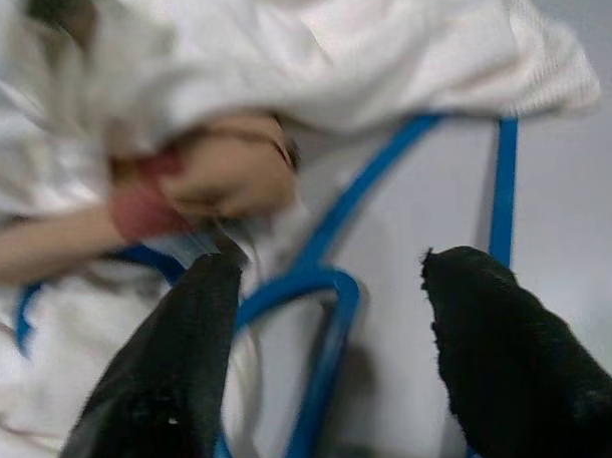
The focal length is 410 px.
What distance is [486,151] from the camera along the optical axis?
183 mm

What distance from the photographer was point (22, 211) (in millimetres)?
121

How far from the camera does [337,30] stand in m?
0.192

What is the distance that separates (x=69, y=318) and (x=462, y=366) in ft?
0.412

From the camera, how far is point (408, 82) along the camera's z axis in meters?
0.177

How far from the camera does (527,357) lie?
6.6cm

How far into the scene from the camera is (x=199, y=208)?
0.405 ft

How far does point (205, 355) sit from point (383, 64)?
154 mm

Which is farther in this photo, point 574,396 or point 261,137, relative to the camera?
point 261,137

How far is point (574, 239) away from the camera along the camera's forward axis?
160mm

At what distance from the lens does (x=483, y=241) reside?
159 mm

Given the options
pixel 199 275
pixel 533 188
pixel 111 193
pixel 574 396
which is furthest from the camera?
pixel 533 188

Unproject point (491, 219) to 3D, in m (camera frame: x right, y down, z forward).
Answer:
(0.075, -0.004, 0.165)

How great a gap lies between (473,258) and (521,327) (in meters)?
0.022

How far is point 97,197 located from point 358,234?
93 millimetres

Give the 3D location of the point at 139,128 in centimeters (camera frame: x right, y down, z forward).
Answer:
(-5.1, -3.1, 12.4)

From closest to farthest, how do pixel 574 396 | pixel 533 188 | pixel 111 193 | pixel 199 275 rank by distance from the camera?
pixel 574 396 → pixel 199 275 → pixel 111 193 → pixel 533 188

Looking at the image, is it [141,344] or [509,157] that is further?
[509,157]

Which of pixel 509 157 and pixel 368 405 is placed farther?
pixel 509 157

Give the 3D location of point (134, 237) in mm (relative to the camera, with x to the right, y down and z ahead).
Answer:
(-53, 2, 124)

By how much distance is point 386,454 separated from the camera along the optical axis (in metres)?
0.118

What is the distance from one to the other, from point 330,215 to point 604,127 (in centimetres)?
14.5

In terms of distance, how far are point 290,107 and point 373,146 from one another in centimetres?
4.8
